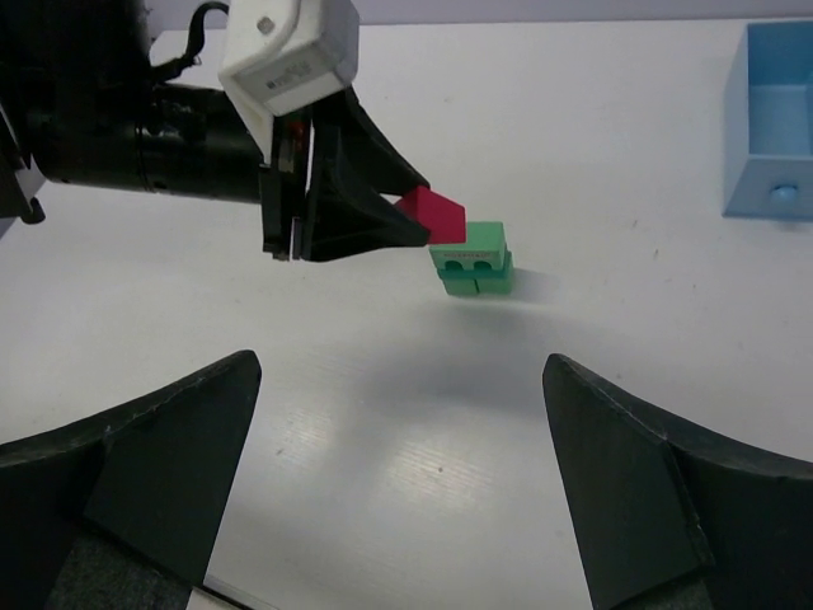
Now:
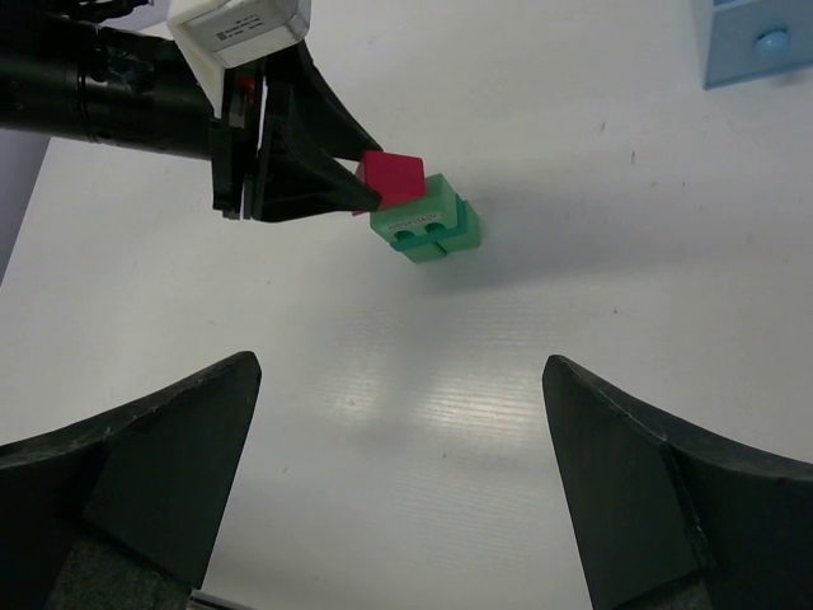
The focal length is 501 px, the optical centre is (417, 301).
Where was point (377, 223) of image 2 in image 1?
[433, 249]
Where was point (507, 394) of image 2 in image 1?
[510, 427]
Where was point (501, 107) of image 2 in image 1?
[551, 185]
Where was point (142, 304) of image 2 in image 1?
[169, 268]
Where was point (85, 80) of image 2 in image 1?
moved
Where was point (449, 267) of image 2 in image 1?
[478, 305]
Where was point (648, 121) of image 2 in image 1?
[674, 229]
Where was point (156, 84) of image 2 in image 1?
moved
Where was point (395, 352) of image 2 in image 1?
[413, 368]
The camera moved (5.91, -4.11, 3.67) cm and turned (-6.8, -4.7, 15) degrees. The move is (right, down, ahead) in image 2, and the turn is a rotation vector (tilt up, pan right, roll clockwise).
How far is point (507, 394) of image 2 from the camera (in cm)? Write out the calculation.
Same point in image 1: (510, 427)
Lens distortion: small
With the camera's turn undone = (510, 427) rotated by (6.8, 4.7, -15) degrees = (573, 334)
Parallax in x = 573 - 507 = 66 px
Pixels from centre = 573 - 417 = 156 px
Depth = (focal length * move right - pixels from centre * move ahead) / parallax = (501 * 5.91 - 156 * 3.67) / 66 = (2960.91 - 572.52) / 66 = 2388.39 / 66 = 36.2 cm
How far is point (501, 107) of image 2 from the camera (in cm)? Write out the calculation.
Same point in image 1: (551, 185)
Lens distortion: small
With the camera's turn undone = (551, 185) rotated by (6.8, 4.7, -15) degrees = (557, 78)
Parallax in x = 557 - 501 = 56 px
Pixels from centre = 557 - 417 = 140 px
Depth = (focal length * move right - pixels from centre * move ahead) / parallax = (501 * 5.91 - 140 * 3.67) / 56 = (2960.91 - 513.8) / 56 = 2447.11 / 56 = 43.7 cm
